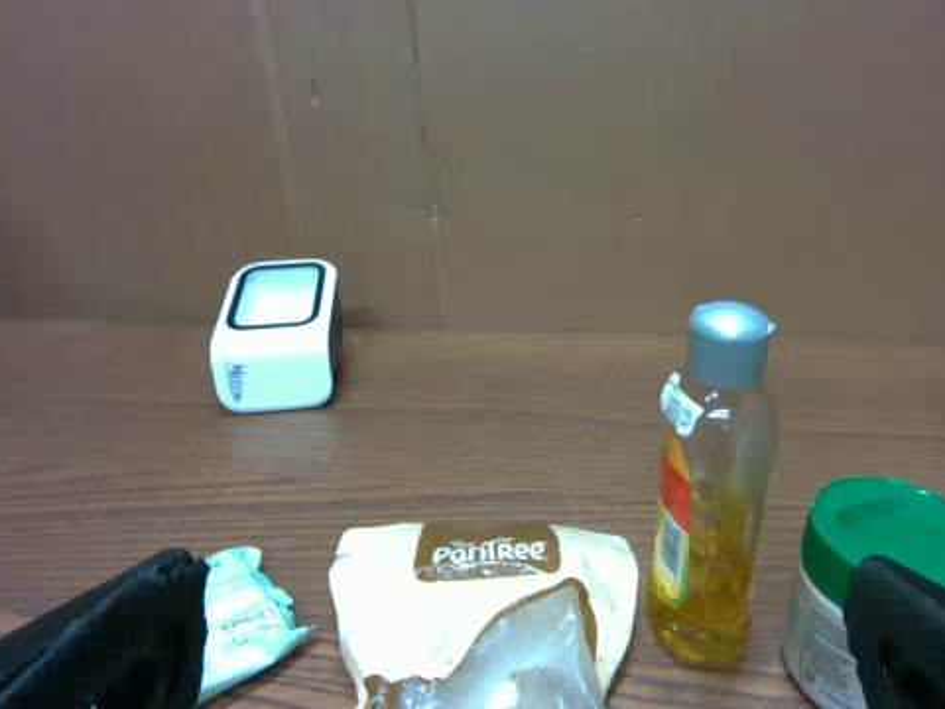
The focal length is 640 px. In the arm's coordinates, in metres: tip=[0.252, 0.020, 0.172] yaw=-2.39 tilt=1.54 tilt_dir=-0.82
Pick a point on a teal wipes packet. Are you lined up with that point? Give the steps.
Teal wipes packet: pixel (252, 633)
Spot straight below the gripper: below the image
Gap right in the image ≈ -0.136 m
Gap up in the image ≈ 0.134 m
Image right, in the arm's axes = (cos(yaw), sin(yaw)) = (cos(-2.39), sin(-2.39)) = (-0.731, -0.683)
Image up, in the arm's axes = (-sin(yaw), cos(yaw)) = (0.683, -0.731)
Move = gap right × image right + gap up × image up = -0.136 × (-0.731, -0.683) + 0.134 × (0.683, -0.731) = (0.191, -0.005) m
New position = tip + move = (0.252, 0.020) + (0.191, -0.005) = (0.443, 0.015) m
Length of the move = √(0.191² + (-0.005)²) = 0.191 m
Lined up (within 0.02 m)? 0.191 ≥ 0.02, so no
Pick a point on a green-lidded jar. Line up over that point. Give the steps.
Green-lidded jar: pixel (877, 518)
Spot straight below the gripper: below the image
Gap right in the image ≈ 0.132 m
Gap up in the image ≈ 0.131 m
Image right, in the arm's axes = (cos(yaw), sin(yaw)) = (cos(-2.39), sin(-2.39)) = (-0.731, -0.683)
Image up, in the arm's axes = (-sin(yaw), cos(yaw)) = (0.683, -0.731)
Move = gap right × image right + gap up × image up = 0.132 × (-0.731, -0.683) + 0.131 × (0.683, -0.731) = (-0.007, -0.186) m
New position = tip + move = (0.252, 0.020) + (-0.007, -0.186) = (0.245, -0.166) m
Length of the move = √((-0.007)² + (-0.186)²) = 0.186 m
Lined up already (within 0.02 m)? 0.186 ≥ 0.02, so no
